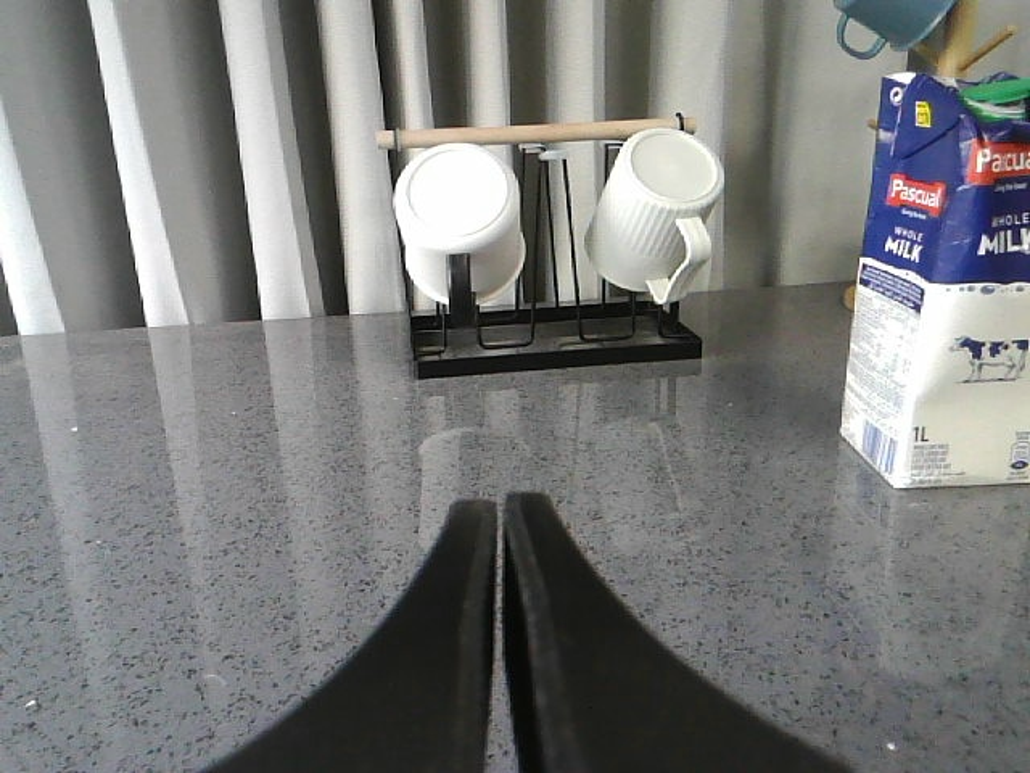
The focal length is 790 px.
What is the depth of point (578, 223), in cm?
77.4
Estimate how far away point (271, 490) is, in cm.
43.1
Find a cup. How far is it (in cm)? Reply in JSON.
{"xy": [649, 240], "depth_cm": 55.5}
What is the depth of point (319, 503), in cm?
41.4
